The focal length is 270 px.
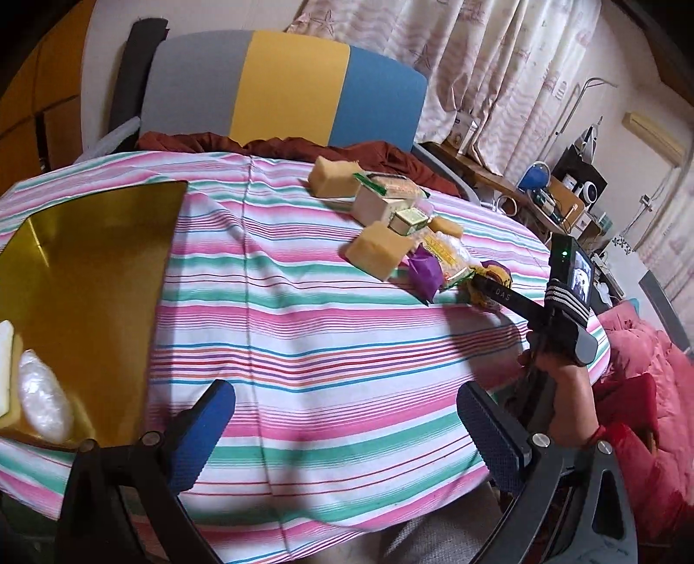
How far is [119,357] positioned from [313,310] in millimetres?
180

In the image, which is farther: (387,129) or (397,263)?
(387,129)

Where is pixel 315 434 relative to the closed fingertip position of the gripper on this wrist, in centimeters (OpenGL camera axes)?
(-2.0, -5.6, -3.9)

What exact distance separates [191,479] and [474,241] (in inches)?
21.59

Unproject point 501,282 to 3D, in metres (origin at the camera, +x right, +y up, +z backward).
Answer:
(0.204, 0.027, -0.304)

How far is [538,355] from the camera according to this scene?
7.97 inches

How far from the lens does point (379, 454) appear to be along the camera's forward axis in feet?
0.56

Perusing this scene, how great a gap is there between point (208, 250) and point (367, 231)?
174 millimetres

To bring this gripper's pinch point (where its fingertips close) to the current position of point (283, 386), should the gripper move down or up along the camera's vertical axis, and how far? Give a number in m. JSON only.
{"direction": "down", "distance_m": 0.026}

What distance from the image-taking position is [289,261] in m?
0.28

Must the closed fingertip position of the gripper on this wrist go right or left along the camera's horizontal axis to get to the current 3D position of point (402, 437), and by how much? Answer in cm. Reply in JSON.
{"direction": "right", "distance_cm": 4.5}

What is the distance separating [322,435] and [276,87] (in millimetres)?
1029

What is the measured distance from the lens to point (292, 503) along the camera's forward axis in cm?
13.4

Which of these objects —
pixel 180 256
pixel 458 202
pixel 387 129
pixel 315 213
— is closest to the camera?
pixel 180 256

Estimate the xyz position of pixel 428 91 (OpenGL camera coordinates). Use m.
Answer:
(0.408, 1.032, -0.944)

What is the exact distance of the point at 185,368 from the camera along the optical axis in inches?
6.62

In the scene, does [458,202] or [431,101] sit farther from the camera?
[431,101]

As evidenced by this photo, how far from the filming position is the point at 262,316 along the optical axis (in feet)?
0.72

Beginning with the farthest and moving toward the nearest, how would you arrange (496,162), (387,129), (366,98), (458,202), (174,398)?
(496,162) → (387,129) → (366,98) → (458,202) → (174,398)

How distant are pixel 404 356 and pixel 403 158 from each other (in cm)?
69.3

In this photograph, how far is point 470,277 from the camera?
335mm

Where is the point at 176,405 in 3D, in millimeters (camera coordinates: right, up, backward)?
(-117, -71, -148)

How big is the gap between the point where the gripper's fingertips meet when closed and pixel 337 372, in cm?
7.8

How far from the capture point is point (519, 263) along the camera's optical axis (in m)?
0.50

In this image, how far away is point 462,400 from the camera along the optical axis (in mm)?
101

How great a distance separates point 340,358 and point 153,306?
0.17m

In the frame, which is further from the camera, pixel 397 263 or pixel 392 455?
pixel 397 263
